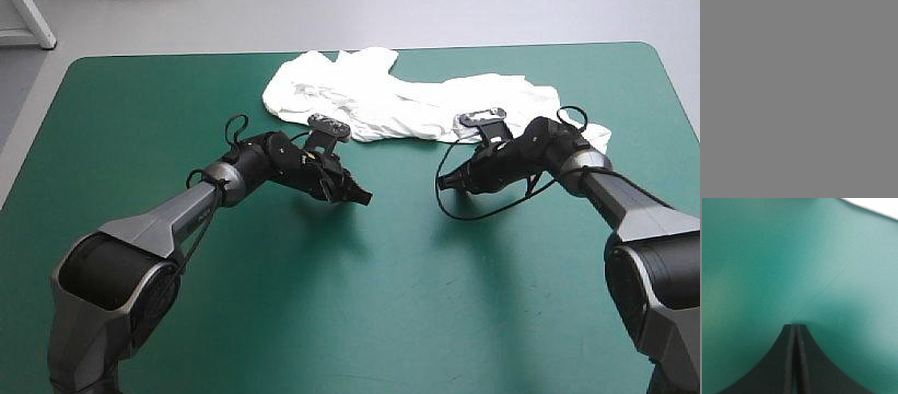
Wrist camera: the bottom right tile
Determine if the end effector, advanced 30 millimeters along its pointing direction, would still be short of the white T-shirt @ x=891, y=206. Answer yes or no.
No
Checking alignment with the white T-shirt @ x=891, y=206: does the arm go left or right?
Right, no doubt.
